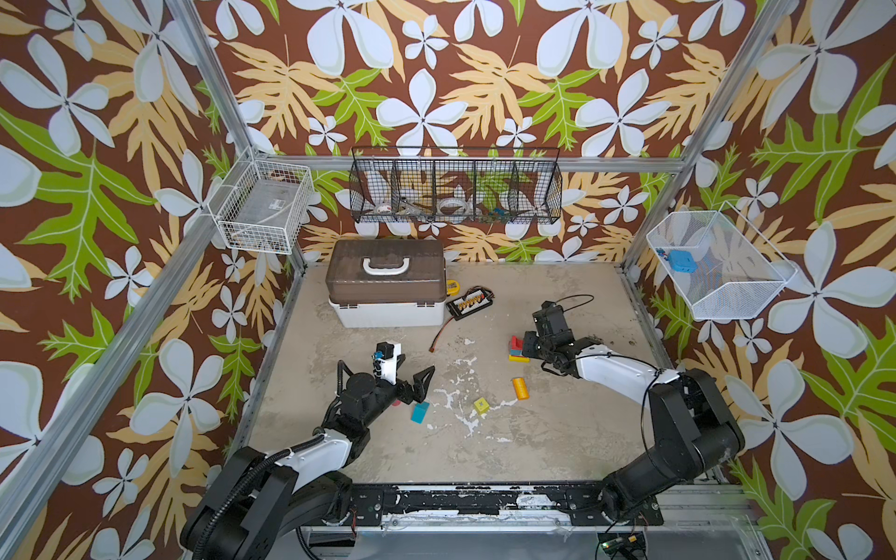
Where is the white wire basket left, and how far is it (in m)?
(262, 205), 0.873 m
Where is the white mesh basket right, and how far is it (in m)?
(737, 273), 0.786 m
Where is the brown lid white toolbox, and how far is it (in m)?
(389, 284), 0.891 m
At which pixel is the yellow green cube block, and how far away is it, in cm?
(481, 405), 87.6 cm
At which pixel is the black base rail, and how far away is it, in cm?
(536, 503), 76.4 cm
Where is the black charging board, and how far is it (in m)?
(477, 298), 1.110 m
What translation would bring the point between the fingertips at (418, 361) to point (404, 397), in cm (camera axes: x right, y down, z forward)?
-2.5, 6.6, -8.0
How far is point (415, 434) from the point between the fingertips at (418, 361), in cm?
19.0
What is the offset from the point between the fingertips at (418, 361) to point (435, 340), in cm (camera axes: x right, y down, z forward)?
3.4, -2.8, 18.5
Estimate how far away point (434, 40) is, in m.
0.739
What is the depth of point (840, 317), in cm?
57.4
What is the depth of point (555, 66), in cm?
77.7
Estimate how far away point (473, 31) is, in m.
0.724
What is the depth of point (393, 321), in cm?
102.8
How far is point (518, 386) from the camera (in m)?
0.928
